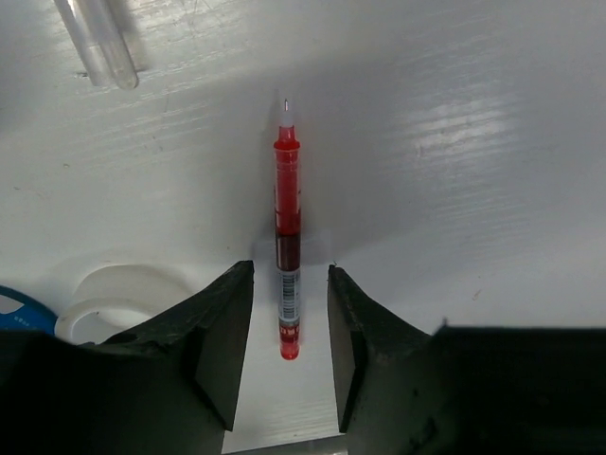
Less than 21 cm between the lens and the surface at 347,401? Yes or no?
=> Yes
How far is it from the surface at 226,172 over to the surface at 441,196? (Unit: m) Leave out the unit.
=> 0.081
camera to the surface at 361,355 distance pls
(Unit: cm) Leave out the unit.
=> 6.7
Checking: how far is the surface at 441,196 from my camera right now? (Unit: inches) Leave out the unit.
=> 5.6
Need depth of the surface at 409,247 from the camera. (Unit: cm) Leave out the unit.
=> 15.6
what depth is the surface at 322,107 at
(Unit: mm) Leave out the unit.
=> 121
